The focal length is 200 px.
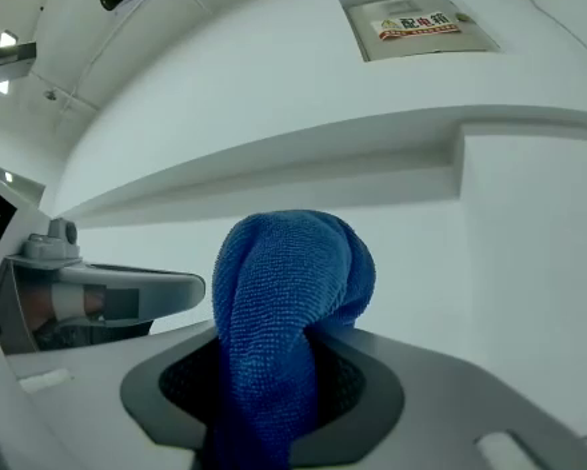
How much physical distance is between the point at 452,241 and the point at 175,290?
569 millimetres

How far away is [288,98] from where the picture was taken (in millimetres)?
490

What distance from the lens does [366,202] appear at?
53.6 centimetres

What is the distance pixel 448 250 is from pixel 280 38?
2.987 ft

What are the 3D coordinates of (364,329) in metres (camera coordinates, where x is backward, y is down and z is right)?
(-0.475, 0.234, 0.179)

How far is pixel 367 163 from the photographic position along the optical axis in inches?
21.73

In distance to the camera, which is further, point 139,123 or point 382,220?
point 139,123

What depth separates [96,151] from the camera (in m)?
1.200

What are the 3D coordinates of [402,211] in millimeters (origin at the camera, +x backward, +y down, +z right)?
(-497, -57, 284)

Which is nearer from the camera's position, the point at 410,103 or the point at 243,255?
the point at 243,255

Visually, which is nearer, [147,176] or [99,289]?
[99,289]

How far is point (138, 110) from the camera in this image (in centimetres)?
95.8

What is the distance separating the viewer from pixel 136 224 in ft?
3.136

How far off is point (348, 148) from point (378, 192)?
147mm

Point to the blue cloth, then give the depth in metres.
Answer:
[294,270], 0.085 metres

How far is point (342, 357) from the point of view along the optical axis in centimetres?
7.3

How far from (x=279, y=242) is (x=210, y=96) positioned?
0.832 metres

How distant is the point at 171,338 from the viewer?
0.239ft
